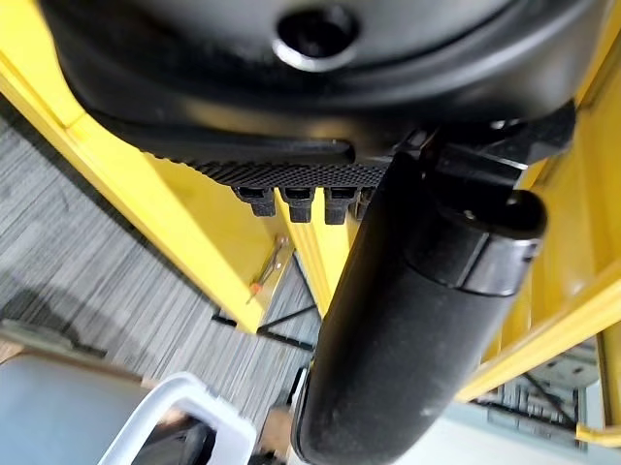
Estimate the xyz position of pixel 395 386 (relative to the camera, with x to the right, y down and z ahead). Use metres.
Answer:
(0.019, 0.036, 0.077)

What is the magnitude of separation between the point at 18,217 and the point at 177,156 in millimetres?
781

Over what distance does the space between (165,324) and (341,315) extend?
106.8cm

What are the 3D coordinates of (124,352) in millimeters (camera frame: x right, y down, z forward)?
(-575, 307, 857)

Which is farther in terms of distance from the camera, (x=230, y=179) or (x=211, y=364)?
(x=211, y=364)

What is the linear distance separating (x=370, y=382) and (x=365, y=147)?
0.059 m

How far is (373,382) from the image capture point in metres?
0.077

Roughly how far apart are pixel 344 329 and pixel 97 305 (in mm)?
908

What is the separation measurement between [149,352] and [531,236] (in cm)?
111.6

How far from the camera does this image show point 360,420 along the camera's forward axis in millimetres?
82

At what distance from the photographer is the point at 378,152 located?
64mm

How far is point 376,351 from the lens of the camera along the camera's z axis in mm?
74

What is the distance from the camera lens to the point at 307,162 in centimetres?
6.7

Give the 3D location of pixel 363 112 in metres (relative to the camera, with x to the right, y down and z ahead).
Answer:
(0.007, -0.024, 0.054)

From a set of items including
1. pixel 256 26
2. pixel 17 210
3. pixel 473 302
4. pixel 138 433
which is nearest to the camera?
pixel 256 26

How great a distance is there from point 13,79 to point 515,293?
22.88 inches

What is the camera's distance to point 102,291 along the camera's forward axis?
30.04 inches

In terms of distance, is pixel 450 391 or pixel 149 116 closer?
pixel 149 116

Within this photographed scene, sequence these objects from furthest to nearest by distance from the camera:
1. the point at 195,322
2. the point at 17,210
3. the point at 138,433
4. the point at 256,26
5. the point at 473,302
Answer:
the point at 195,322 → the point at 17,210 → the point at 138,433 → the point at 473,302 → the point at 256,26

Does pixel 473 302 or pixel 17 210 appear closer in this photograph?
pixel 473 302

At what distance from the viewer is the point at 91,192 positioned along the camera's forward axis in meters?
0.703

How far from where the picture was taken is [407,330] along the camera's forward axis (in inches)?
2.75

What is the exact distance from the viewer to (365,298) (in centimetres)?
7.1
